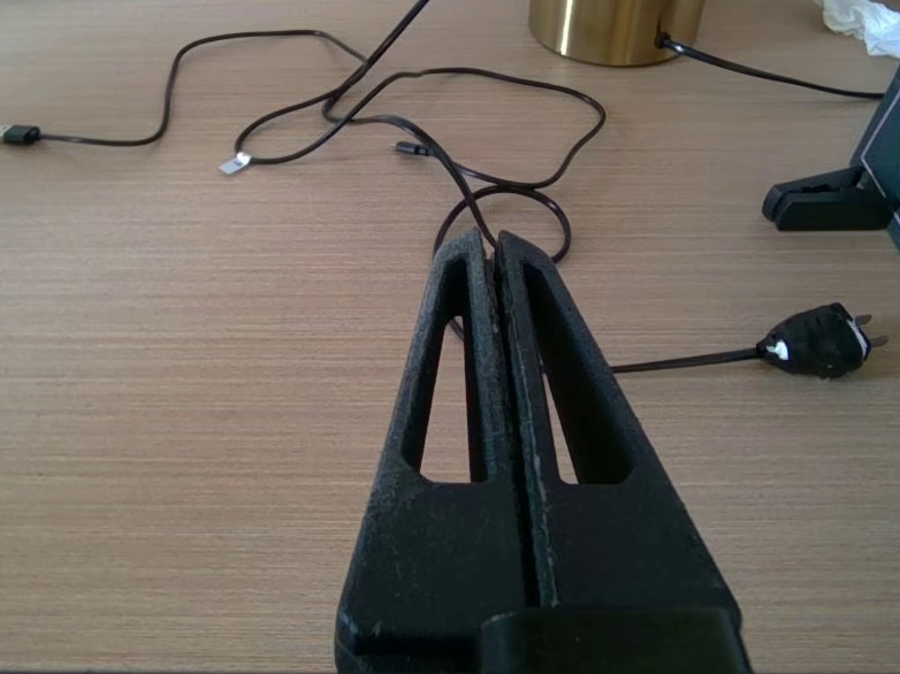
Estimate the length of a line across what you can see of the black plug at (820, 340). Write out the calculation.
True size ~ 3.2 cm
Edge pixels: (810, 310), (834, 378)
Size in the image = sqrt((834 - 810)**2 + (378 - 310)**2) = 72 px
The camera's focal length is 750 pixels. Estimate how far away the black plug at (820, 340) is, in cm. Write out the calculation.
Distance = focal length * true size / size in the image = 750 * 3.2 / 72 = 33.3 cm
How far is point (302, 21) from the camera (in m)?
0.553
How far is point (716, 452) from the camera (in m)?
0.312
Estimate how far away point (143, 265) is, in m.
0.384
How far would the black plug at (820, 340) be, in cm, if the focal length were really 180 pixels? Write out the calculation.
Distance = focal length * true size / size in the image = 180 * 3.2 / 72 = 8.0 cm
